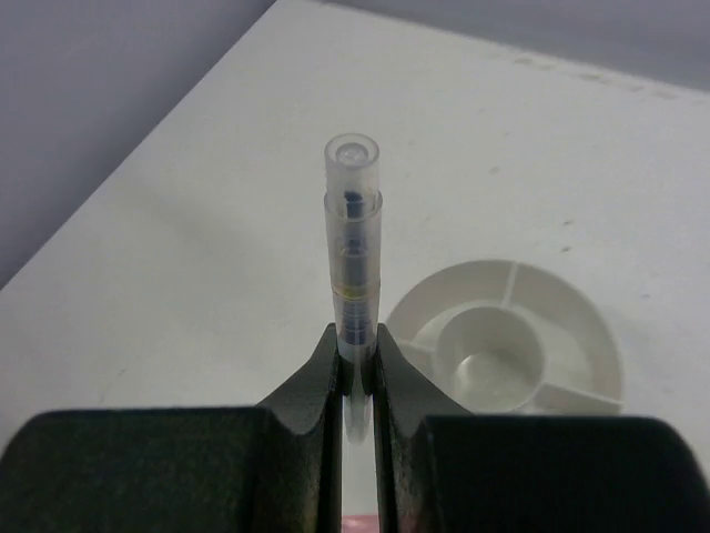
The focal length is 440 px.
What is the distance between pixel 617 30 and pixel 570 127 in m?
0.12

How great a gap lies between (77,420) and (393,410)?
0.176 feet

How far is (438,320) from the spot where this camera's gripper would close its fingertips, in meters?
0.16

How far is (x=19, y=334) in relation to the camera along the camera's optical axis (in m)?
0.52

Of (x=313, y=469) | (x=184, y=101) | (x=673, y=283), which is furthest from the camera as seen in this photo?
(x=184, y=101)

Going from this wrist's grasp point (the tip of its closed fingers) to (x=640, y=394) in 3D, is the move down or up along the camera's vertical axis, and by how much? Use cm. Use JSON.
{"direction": "down", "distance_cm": 7.1}

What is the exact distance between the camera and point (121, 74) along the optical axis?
60.6cm

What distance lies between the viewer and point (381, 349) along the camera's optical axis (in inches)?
4.63

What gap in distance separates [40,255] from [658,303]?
2.323 ft

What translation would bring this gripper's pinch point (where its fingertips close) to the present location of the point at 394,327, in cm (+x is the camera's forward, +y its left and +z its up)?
(14.7, -2.2, -1.8)

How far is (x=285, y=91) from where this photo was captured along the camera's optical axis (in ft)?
1.91

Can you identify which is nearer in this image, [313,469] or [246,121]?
[313,469]

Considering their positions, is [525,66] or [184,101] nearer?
[525,66]

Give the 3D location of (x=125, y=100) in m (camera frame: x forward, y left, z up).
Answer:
(0.626, 0.345, 0.251)

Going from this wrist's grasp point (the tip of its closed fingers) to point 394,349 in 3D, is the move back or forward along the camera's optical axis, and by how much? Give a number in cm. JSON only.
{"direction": "back", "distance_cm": 3.1}

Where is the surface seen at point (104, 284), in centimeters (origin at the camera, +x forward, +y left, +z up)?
(52.0, 31.1, -1.4)

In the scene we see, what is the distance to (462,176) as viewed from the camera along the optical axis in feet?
1.46

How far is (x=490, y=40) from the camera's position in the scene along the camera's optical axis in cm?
52.6

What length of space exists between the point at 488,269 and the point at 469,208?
146 millimetres

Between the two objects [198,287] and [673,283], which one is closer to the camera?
[673,283]

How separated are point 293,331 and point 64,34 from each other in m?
0.48

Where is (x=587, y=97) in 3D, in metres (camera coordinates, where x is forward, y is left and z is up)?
(0.444, -0.230, 0.181)

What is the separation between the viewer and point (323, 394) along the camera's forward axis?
8.8cm

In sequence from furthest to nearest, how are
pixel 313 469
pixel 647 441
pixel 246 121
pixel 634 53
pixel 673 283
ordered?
pixel 246 121 → pixel 634 53 → pixel 673 283 → pixel 313 469 → pixel 647 441

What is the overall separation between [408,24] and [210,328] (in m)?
0.46

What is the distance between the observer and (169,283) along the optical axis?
1.614 feet

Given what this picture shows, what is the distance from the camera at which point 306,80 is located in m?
0.58
